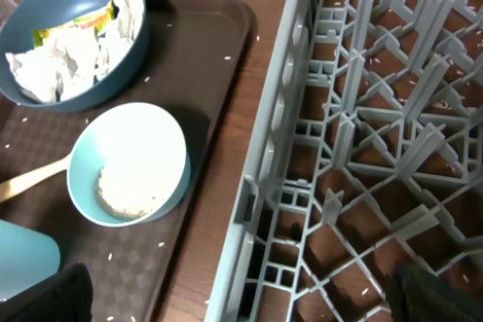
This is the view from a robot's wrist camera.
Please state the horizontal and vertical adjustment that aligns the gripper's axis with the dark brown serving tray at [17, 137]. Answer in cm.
27.3 to the left, 5.1 down
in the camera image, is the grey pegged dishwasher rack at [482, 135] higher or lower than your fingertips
higher
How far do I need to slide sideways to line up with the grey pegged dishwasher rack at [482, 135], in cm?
20.4 to the right
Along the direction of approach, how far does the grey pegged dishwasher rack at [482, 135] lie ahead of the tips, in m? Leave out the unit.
0.177
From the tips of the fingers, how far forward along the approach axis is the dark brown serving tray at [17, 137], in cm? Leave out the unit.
30.2
